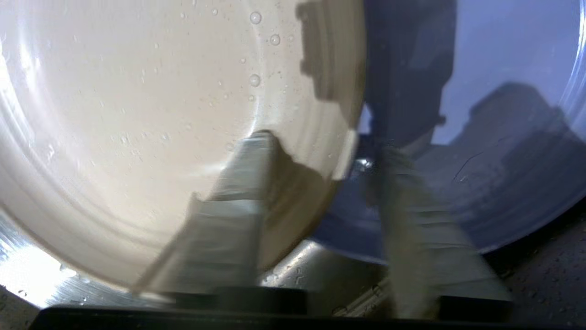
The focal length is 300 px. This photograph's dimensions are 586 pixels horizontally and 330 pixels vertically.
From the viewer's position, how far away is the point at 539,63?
0.382 feet

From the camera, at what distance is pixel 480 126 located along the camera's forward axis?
13.0 cm

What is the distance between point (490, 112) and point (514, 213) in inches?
1.85

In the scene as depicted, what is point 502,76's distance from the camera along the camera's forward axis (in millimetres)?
121

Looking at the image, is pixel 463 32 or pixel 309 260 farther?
pixel 309 260

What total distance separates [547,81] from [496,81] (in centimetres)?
1.9

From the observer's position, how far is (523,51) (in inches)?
4.57

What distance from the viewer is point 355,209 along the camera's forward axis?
5.82 inches

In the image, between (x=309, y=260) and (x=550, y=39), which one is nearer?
(x=550, y=39)

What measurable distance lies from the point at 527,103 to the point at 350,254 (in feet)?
0.335

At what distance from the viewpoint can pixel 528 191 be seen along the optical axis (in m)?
0.129

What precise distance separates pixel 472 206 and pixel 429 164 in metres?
0.029

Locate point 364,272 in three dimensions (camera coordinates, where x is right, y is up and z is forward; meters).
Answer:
(0.038, -0.057, 0.160)

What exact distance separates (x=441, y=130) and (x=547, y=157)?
0.044 m

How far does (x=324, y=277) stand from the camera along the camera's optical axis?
0.161 m

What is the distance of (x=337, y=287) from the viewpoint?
162mm

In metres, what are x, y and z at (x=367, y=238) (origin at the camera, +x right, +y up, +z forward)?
(0.036, -0.035, 0.147)

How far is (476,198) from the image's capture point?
13.8cm

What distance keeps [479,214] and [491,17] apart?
8.5 centimetres

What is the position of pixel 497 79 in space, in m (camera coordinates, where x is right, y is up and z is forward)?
(0.084, 0.037, 0.122)
